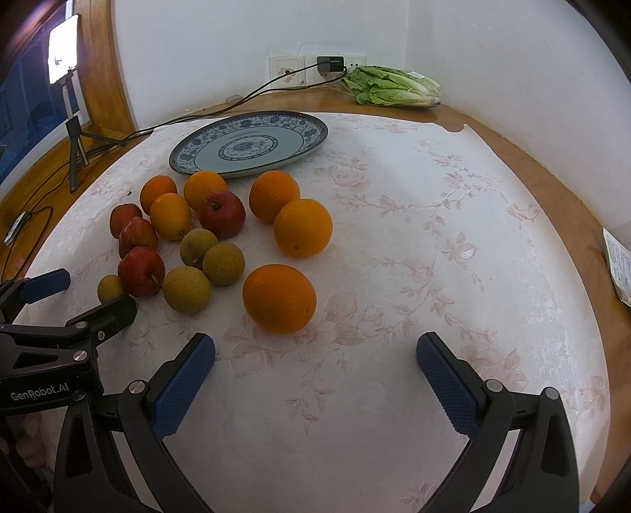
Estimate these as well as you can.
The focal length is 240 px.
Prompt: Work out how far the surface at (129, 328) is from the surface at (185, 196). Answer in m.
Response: 0.103 metres

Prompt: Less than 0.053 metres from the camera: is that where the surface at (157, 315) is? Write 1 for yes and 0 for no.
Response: 0

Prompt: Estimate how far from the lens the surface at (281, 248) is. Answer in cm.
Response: 14.1 centimetres

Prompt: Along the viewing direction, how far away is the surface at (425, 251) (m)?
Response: 0.152 metres

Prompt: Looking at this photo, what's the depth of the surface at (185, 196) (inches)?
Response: 6.3 inches

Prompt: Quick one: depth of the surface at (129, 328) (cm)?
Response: 11.4 centimetres

